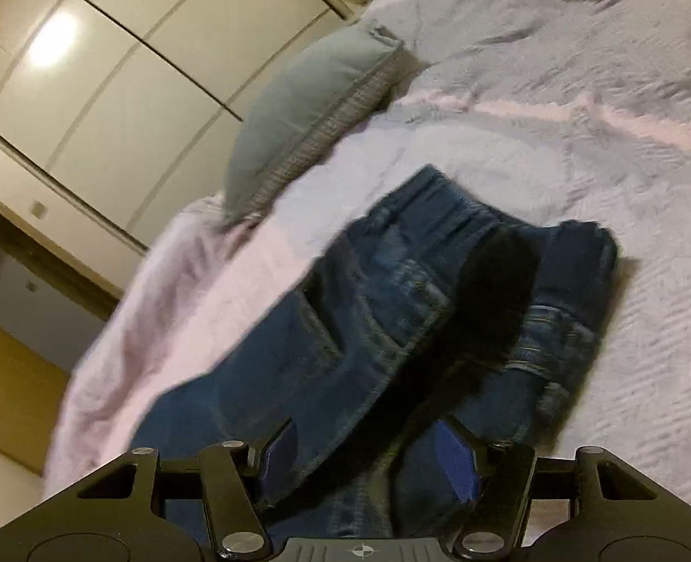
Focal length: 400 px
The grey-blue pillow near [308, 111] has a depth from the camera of 56.0 centimeters.
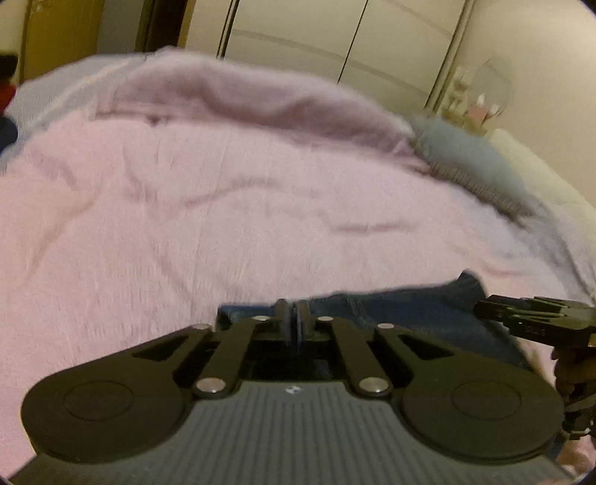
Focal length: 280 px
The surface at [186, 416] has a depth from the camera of 4.9 centimeters.
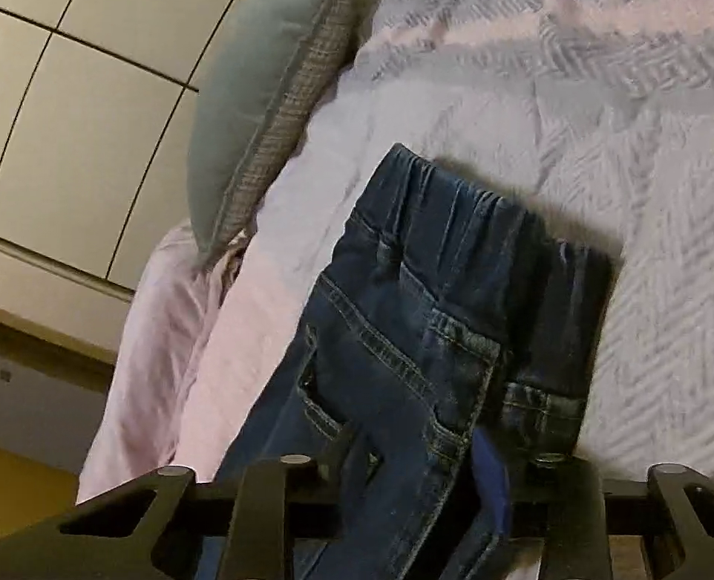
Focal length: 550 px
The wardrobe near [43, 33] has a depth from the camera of 155.9 centimeters.
